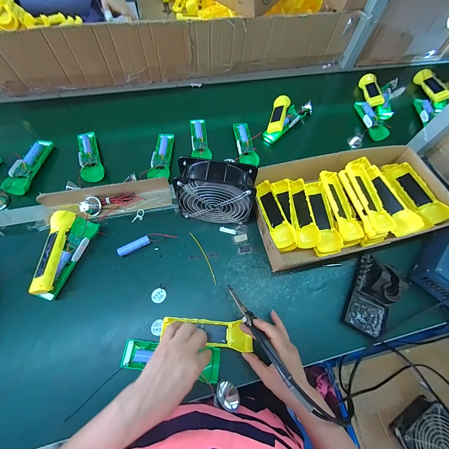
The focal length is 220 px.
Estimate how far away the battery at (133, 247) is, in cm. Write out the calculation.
Endpoints: (117, 254), (149, 238)
Physical size ≈ 7.5 cm
Size in the image = sqrt((149 - 117)^2 + (254 - 238)^2) = 36 px
Depth = focal length * physical size / size in the image = 220 * 7.5 / 36 = 45.8 cm
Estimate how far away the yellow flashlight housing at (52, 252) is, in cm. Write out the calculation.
Endpoints: (65, 210), (37, 294)
Physical size ≈ 17.4 cm
Size in the image = sqrt((65 - 37)^2 + (294 - 210)^2) = 89 px
Depth = focal length * physical size / size in the image = 220 * 17.4 / 89 = 43.0 cm
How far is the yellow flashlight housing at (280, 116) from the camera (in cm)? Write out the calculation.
Endpoints: (284, 95), (272, 133)
Physical size ≈ 11.9 cm
Size in the image = sqrt((284 - 272)^2 + (133 - 95)^2) = 40 px
Depth = focal length * physical size / size in the image = 220 * 11.9 / 40 = 65.5 cm
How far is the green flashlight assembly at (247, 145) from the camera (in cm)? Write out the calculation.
Endpoints: (243, 123), (250, 165)
Physical size ≈ 11.8 cm
Size in the image = sqrt((250 - 243)^2 + (165 - 123)^2) = 43 px
Depth = focal length * physical size / size in the image = 220 * 11.8 / 43 = 60.4 cm
